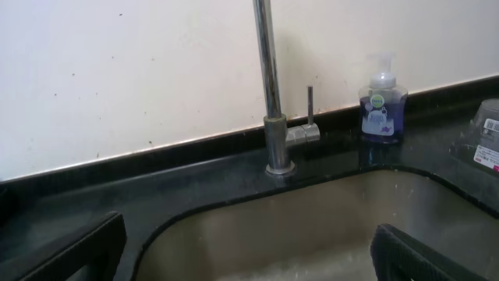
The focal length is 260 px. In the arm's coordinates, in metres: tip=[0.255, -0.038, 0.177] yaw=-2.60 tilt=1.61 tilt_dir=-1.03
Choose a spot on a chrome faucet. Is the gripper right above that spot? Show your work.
Chrome faucet: pixel (269, 87)
Where the gripper would land: below the image
Error right in the image ≈ 0.020 m
Error up in the image ≈ 0.324 m
Image right, in the arm's axes = (cos(yaw), sin(yaw)) = (cos(-2.60), sin(-2.60)) = (-0.857, -0.516)
Image up, in the arm's axes = (-sin(yaw), cos(yaw)) = (0.516, -0.857)
Move = error right × image right + error up × image up = 0.020 × (-0.857, -0.516) + 0.324 × (0.516, -0.857) = (0.150, -0.288) m
Goal = tip + move = (0.255, -0.038) + (0.150, -0.288) = (0.405, -0.326) m
Distance to move = √(0.150² + (-0.288)²) = 0.325 m
Lined up (within 0.02 m)? 0.325 ≥ 0.02, so no
